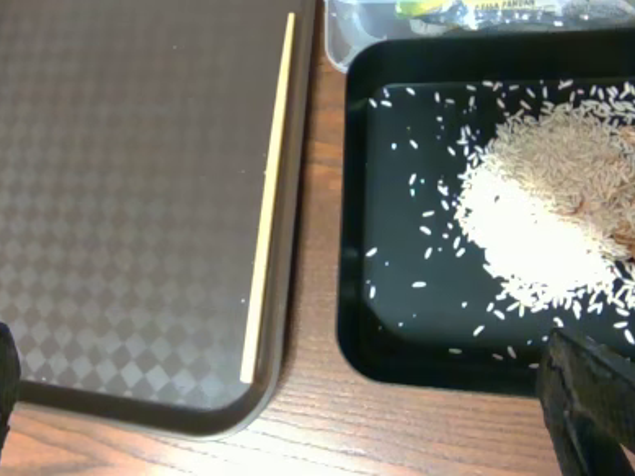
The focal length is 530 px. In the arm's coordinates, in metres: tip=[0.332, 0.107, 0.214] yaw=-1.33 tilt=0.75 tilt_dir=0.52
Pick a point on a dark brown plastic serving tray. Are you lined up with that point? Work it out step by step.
Dark brown plastic serving tray: pixel (82, 212)
Where the gripper would land, going straight down: (368, 351)
Offset right in the image ≈ -0.191 m
Offset up in the image ≈ 0.088 m
Image right, in the arm's axes = (cos(yaw), sin(yaw)) = (cos(-1.33), sin(-1.33)) = (0.238, -0.971)
Image up, in the arm's axes = (-sin(yaw), cos(yaw)) = (0.971, 0.238)
Move = offset right × image right + offset up × image up = -0.191 × (0.238, -0.971) + 0.088 × (0.971, 0.238) = (0.040, 0.206) m
Target = tip + move = (0.332, 0.107) + (0.040, 0.206) = (0.372, 0.313) m
Distance to move = √(0.040² + 0.206²) = 0.210 m
Lined up (within 0.02 m)? 0.210 ≥ 0.02, so no
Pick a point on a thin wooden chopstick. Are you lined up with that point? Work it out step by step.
Thin wooden chopstick: pixel (260, 274)
Where the gripper would land, going straight down: (368, 351)
Offset right in the image ≈ -0.063 m
Offset up in the image ≈ 0.043 m
Image right, in the arm's axes = (cos(yaw), sin(yaw)) = (cos(-1.33), sin(-1.33)) = (0.238, -0.971)
Image up, in the arm's axes = (-sin(yaw), cos(yaw)) = (0.971, 0.238)
Move = offset right × image right + offset up × image up = -0.063 × (0.238, -0.971) + 0.043 × (0.971, 0.238) = (0.027, 0.071) m
Target = tip + move = (0.332, 0.107) + (0.027, 0.071) = (0.359, 0.178) m
Distance to move = √(0.027² + 0.071²) = 0.076 m
Lined up (within 0.02 m)? 0.076 ≥ 0.02, so no
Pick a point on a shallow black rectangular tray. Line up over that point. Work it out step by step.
Shallow black rectangular tray: pixel (404, 323)
Where the gripper would land, going straight down: (368, 351)
Offset right in the image ≈ 0.020 m
Offset up in the image ≈ 0.015 m
Image right, in the arm's axes = (cos(yaw), sin(yaw)) = (cos(-1.33), sin(-1.33)) = (0.238, -0.971)
Image up, in the arm's axes = (-sin(yaw), cos(yaw)) = (0.971, 0.238)
Move = offset right × image right + offset up × image up = 0.020 × (0.238, -0.971) + 0.015 × (0.971, 0.238) = (0.019, -0.016) m
Target = tip + move = (0.332, 0.107) + (0.019, -0.016) = (0.351, 0.091) m
Distance to move = √(0.019² + (-0.016)²) = 0.025 m
Already lined up (within 0.02 m)? 0.025 ≥ 0.02, so no
